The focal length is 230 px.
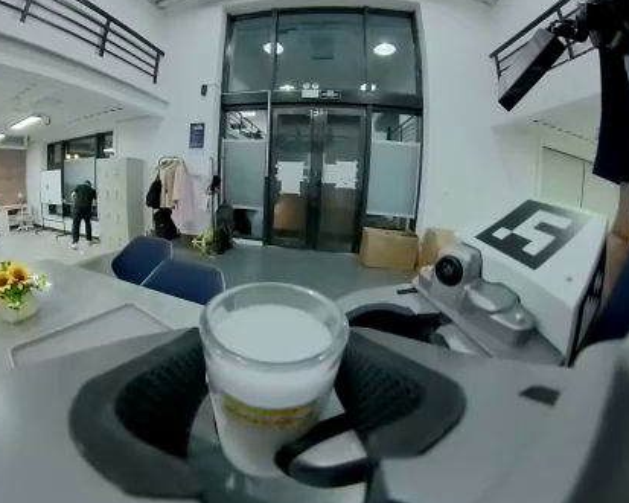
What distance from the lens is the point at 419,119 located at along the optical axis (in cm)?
350.8

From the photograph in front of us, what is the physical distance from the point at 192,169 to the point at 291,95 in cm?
209.2

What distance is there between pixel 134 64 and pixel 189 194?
2458mm

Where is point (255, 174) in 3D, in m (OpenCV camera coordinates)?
(-1.007, -1.329, 3.716)

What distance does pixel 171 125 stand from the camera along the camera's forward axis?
3178 mm

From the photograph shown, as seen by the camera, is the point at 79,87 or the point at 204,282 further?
the point at 79,87

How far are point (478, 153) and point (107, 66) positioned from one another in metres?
5.684

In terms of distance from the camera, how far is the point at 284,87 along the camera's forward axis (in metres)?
3.326

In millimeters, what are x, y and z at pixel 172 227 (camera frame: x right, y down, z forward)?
(-2344, -350, 3350)

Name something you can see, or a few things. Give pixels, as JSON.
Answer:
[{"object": "cup", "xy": [271, 369]}]

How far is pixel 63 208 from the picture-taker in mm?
3575

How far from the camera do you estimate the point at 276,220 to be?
155.99 inches

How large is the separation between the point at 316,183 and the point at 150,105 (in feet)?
10.444

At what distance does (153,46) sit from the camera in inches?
95.08

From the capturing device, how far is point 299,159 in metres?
3.658

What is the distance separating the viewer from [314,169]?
3.705m

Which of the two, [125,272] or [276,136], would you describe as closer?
[125,272]

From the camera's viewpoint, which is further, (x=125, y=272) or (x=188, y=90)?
(x=188, y=90)
